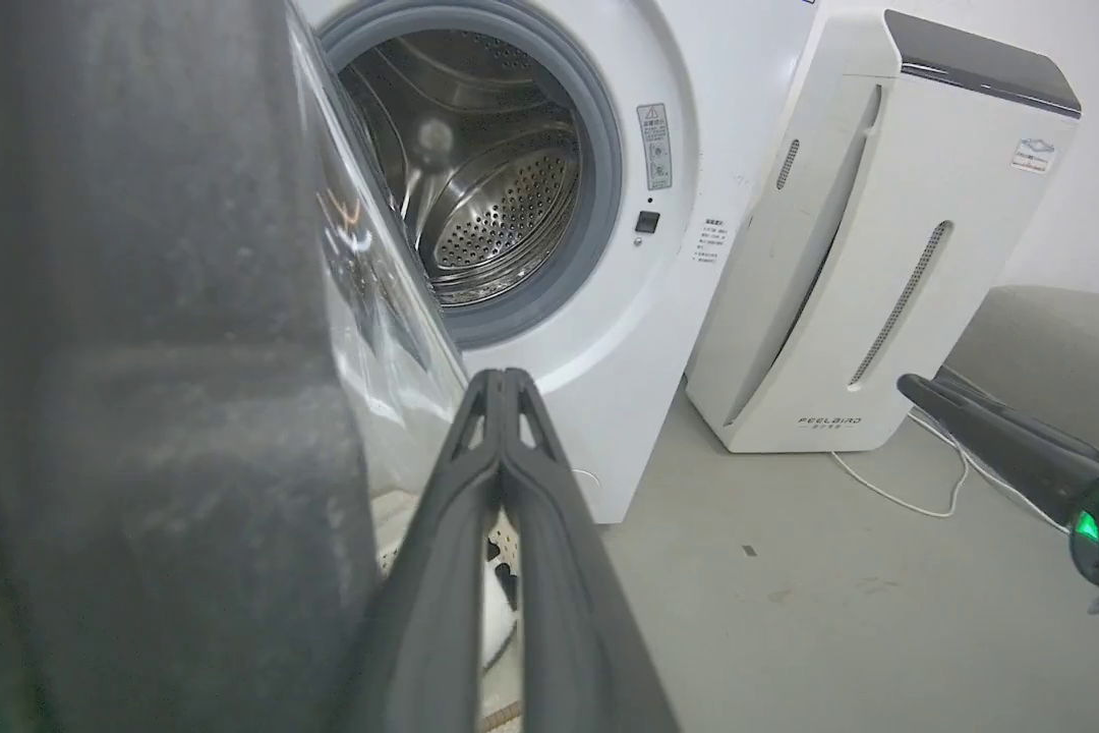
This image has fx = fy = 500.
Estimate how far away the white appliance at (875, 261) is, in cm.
81.6
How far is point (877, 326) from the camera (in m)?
0.83
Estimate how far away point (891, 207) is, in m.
0.71
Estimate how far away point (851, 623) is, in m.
0.70
